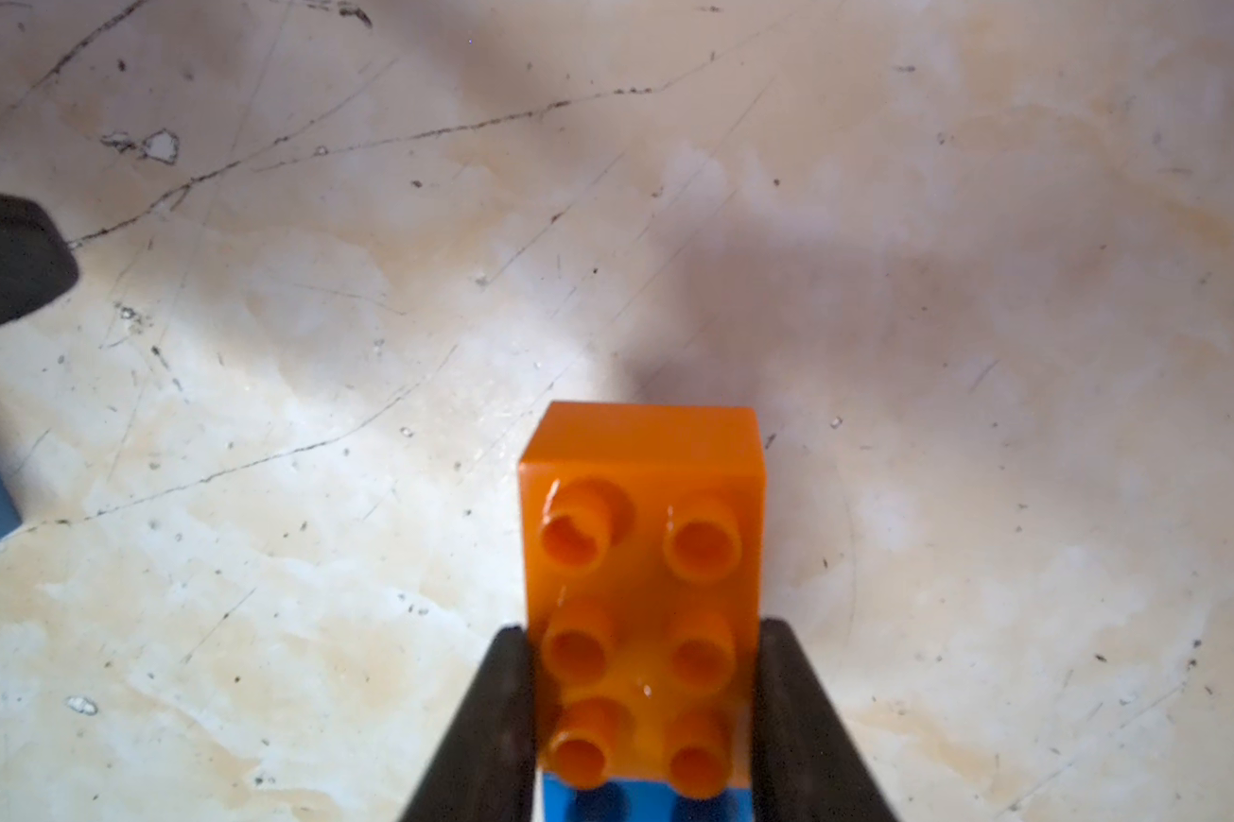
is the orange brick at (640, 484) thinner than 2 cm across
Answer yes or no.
No
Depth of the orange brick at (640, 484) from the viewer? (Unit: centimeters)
8.1 cm
